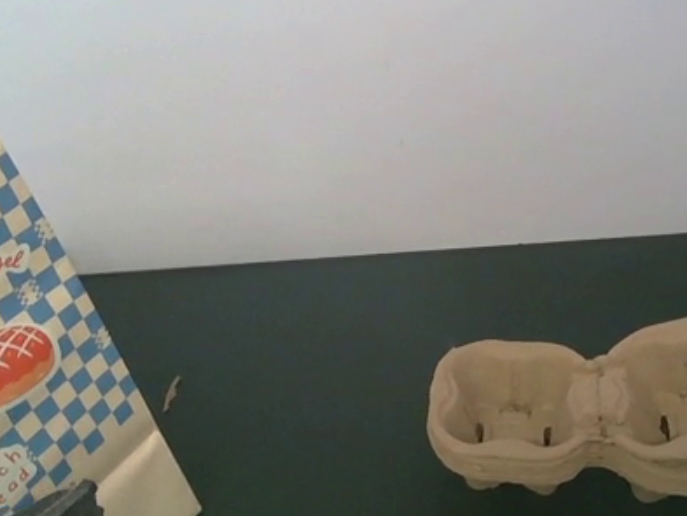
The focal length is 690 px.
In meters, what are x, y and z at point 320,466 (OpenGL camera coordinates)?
(-0.016, -0.149, -0.487)

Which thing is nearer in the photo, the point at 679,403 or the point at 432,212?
the point at 679,403

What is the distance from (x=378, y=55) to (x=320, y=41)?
52 millimetres

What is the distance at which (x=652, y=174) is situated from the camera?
65.4cm

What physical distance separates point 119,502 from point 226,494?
3.38 inches

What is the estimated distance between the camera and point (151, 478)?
430 millimetres

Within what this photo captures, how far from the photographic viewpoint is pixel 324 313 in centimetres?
64.2

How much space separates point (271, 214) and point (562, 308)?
0.311m

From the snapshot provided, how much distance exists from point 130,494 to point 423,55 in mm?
429

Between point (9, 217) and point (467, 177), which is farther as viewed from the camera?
point (467, 177)

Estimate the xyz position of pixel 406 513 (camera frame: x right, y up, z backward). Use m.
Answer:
(0.042, -0.168, -0.441)

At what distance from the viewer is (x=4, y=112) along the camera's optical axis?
27.28 inches

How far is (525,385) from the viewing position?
0.462 metres

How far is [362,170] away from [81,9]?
28.7 cm

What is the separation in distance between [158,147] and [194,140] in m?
0.039

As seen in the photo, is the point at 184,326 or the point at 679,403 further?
the point at 184,326

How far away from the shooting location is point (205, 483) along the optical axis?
1.608ft

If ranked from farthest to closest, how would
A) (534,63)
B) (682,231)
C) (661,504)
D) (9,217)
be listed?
(682,231) > (534,63) > (661,504) > (9,217)

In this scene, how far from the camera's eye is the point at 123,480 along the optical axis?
1.352ft

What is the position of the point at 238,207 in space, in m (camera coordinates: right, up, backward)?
(-0.107, 0.052, -0.724)

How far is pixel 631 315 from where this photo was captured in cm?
57.5

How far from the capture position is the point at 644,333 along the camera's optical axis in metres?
0.431

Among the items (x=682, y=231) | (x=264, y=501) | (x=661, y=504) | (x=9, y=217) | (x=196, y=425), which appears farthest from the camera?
(x=682, y=231)
